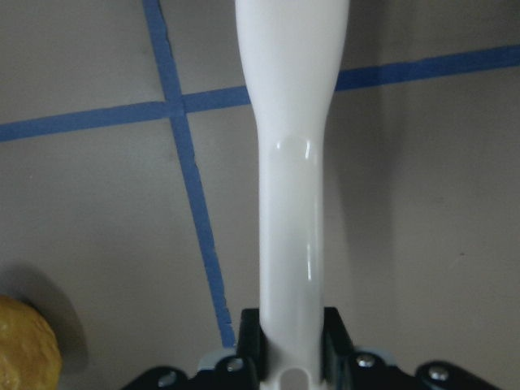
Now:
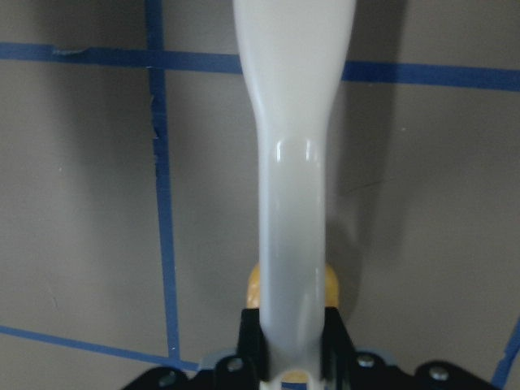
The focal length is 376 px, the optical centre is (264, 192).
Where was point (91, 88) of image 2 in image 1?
out of view
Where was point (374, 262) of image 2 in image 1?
[79, 294]
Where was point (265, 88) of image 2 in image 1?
moved
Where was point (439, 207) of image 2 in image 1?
[100, 236]
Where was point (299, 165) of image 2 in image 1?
moved
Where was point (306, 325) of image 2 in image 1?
moved
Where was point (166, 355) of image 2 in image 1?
out of view
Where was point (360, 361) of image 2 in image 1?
on the gripper
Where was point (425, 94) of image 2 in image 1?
[34, 145]
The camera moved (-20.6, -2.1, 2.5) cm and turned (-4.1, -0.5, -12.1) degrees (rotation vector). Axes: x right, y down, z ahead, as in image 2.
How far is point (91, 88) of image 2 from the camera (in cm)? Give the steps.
Match in image 1: out of view, so can't triangulate
Estimated depth ≈ 22.7 cm
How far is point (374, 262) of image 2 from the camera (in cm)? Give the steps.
Match in image 1: (79, 294)
Lens distortion: small
Corrected for the turn = (79, 294) rotated by (4.1, 0.5, 12.1) degrees = (71, 226)
Disparity in x = 71 - 374 = -303 px
Pixels from centre = 71 - 264 = -193 px
Depth = (focal length × move right - pixels from centre × move ahead) / disparity = (376 × (-20.6) - (-193) × 2.5) / (-303) = (-7745.6 - (-482.5)) / (-303) = -7263.1 / (-303) = 24.0 cm
